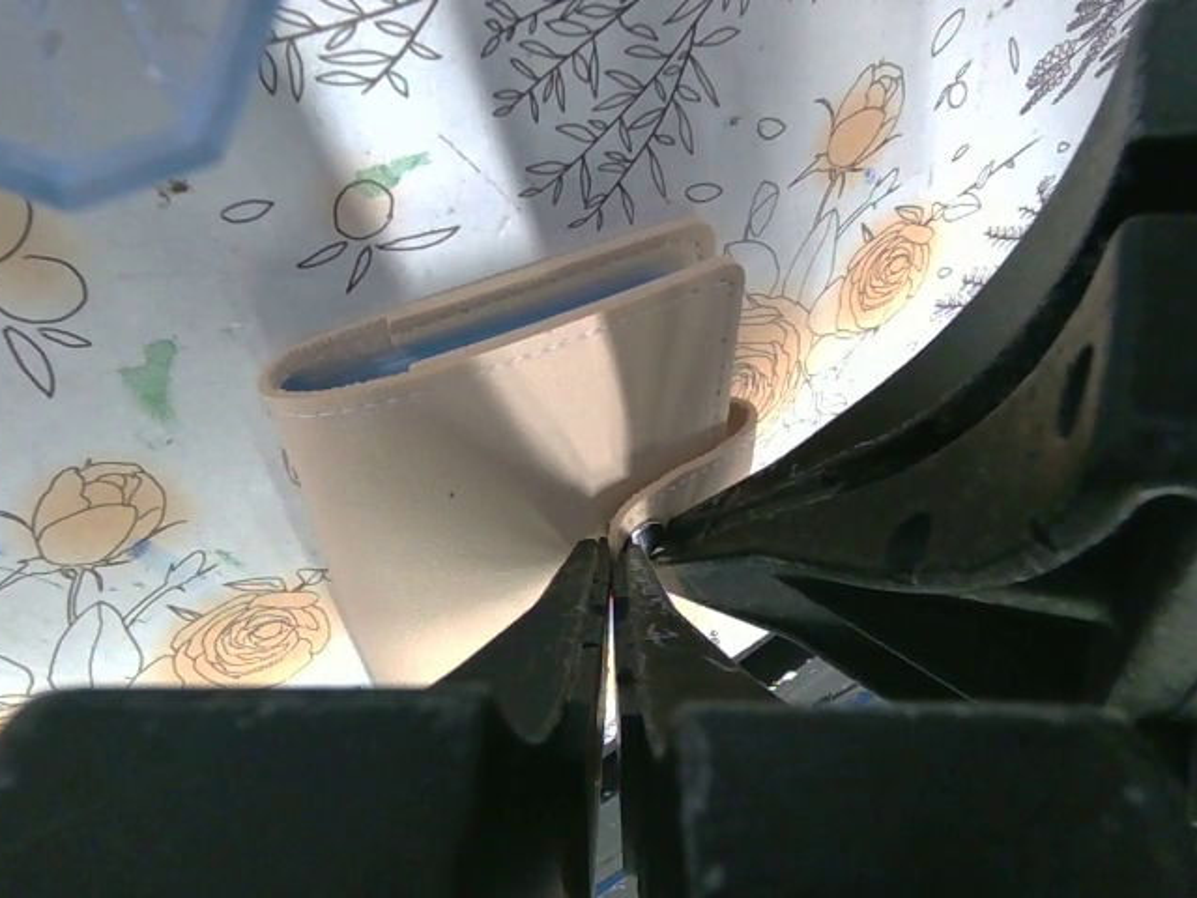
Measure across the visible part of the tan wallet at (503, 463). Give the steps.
Physical size ≈ 7.4 cm
Edges: (316, 529), (727, 386)
Size in the image = sqrt((727 - 316)^2 + (529 - 386)^2) = 435 px
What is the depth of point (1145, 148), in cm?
6.3
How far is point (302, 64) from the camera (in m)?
0.094
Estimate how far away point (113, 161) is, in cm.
9.0
